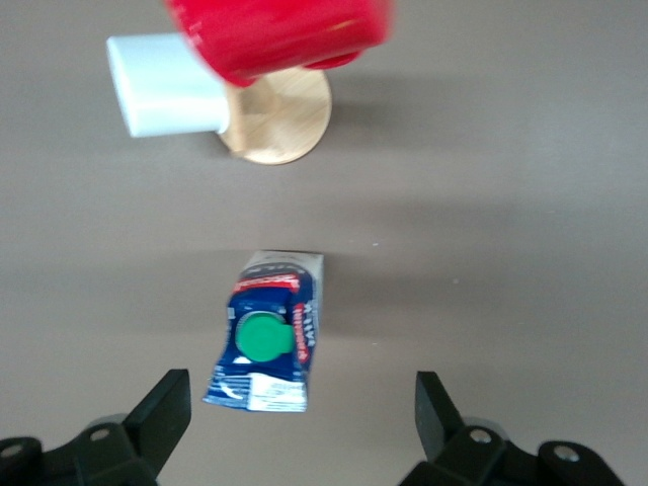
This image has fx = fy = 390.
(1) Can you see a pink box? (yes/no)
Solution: No
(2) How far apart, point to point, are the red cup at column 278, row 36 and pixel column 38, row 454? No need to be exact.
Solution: 15 cm
